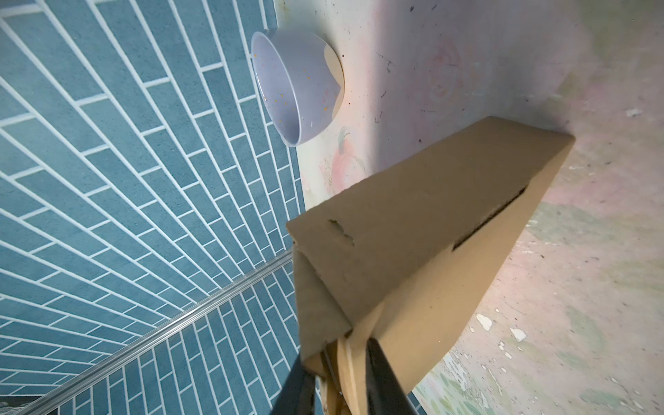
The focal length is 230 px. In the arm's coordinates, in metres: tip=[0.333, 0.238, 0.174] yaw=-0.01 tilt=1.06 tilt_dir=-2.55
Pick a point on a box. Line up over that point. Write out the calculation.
Box: at (431, 223)
Going straight down, the gripper lands at: (547, 180)
Error right in the image: about -0.012 m
Error up in the image: about 0.025 m (measured in the arm's xy plane; from this camera angle, the point appears below the landing spot)
Image right, in the arm's axes = (cos(yaw), sin(yaw)) = (cos(-0.01), sin(-0.01)) = (1.000, -0.010)
Image up, in the arm's axes = (-sin(yaw), cos(yaw)) = (0.010, 1.000)
Move = error right * image right + error up * image up = -0.012 * (1.000, -0.010) + 0.025 * (0.010, 1.000) = (-0.012, 0.025) m
Target = tip + move = (0.333, 0.238) + (-0.012, 0.025) = (0.321, 0.263) m
Length of the move = sqrt((-0.012)^2 + 0.025^2) = 0.028 m
Lined up already (within 0.02 m)? 0.028 >= 0.02, so no
